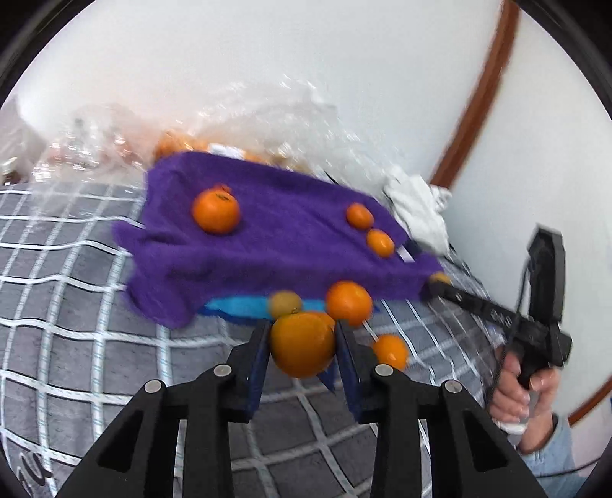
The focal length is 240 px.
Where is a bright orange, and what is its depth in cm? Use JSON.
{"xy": [347, 300], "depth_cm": 18.3}
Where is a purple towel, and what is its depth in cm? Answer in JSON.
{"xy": [294, 239], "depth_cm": 25.5}
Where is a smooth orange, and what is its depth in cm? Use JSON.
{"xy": [389, 348], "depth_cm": 16.4}
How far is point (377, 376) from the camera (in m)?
0.072
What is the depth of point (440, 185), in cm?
63.6
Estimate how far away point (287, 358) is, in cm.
9.9
